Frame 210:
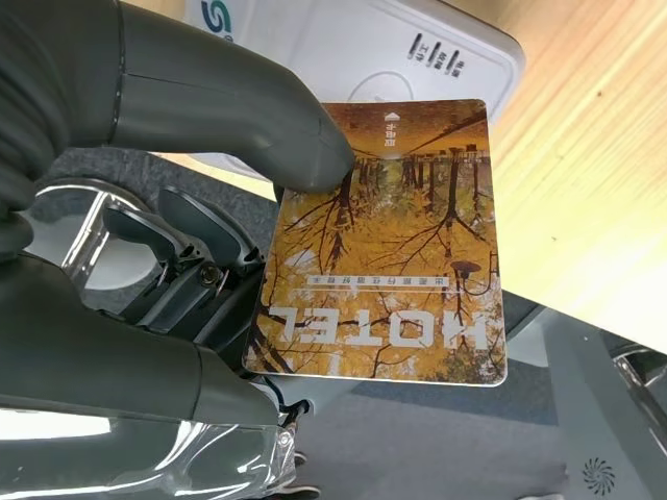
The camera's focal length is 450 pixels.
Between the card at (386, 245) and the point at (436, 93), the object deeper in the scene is the point at (436, 93).
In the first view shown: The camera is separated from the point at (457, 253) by 114 mm.
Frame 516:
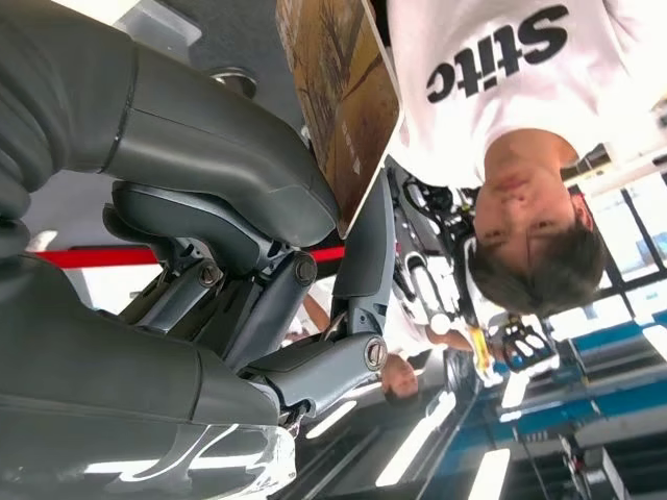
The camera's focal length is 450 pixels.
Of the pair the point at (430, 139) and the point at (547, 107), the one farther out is the point at (430, 139).
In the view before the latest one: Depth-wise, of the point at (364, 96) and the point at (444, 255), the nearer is the point at (444, 255).
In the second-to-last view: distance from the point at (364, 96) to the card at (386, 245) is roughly 79 mm
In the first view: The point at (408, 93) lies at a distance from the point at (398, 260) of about 84 mm.
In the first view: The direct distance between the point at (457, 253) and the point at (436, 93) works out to 84 mm.
